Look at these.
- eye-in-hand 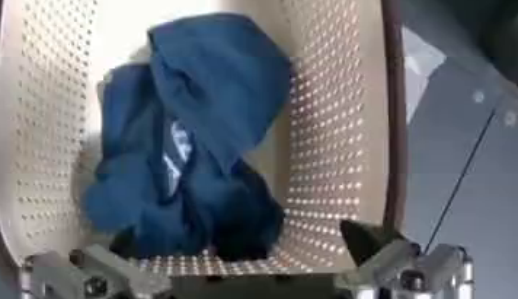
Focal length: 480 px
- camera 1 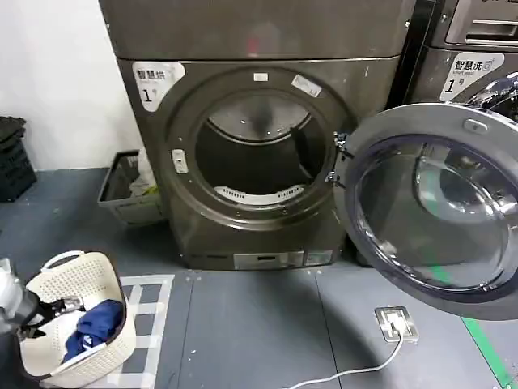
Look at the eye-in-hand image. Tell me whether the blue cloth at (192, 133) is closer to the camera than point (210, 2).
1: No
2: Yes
2
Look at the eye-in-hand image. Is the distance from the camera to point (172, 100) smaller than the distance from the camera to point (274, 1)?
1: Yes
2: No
1
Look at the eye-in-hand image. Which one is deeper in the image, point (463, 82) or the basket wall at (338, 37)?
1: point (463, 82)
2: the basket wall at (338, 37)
1
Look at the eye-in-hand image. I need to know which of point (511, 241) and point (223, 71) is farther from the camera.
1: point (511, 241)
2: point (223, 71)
1
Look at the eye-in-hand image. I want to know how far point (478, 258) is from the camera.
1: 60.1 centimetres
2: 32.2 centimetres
1
